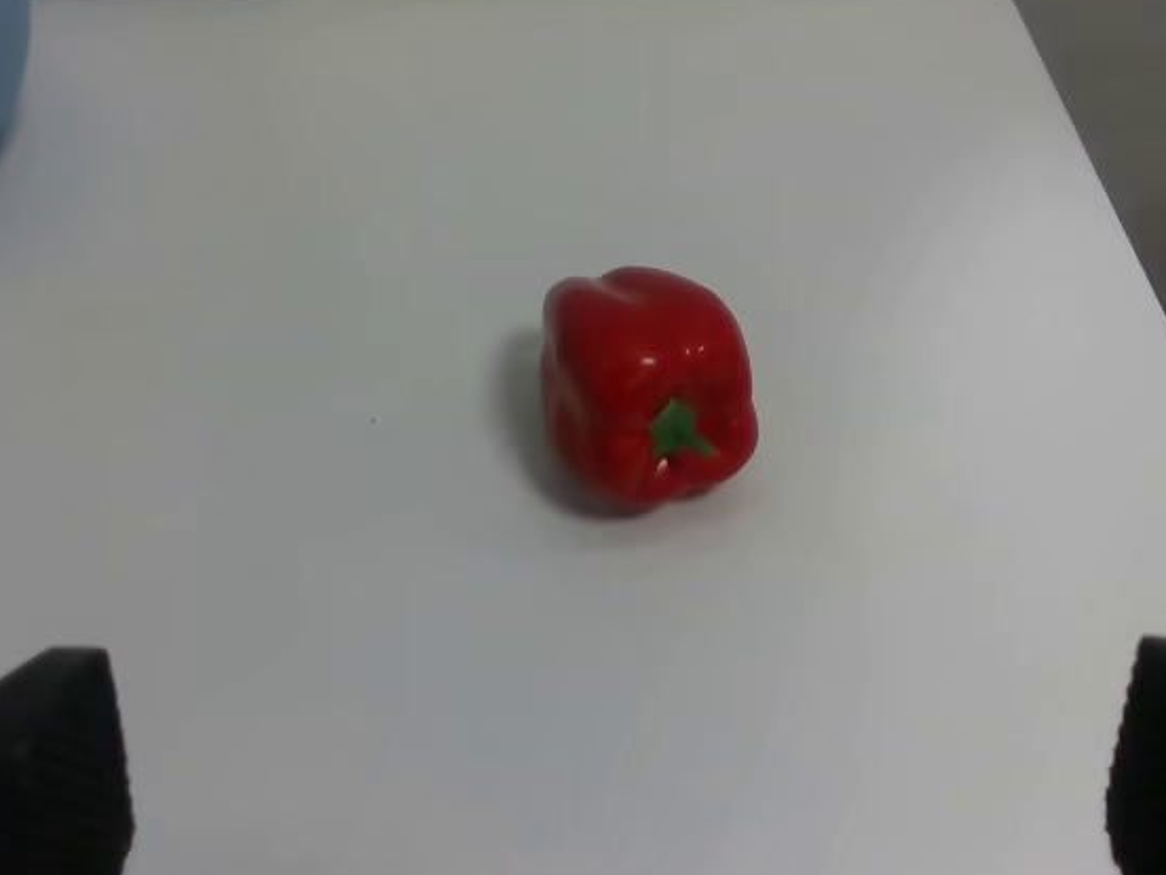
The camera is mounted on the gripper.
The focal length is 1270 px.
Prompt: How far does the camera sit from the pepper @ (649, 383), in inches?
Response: 16.3 in

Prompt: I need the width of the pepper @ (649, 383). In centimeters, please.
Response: 7.3 cm

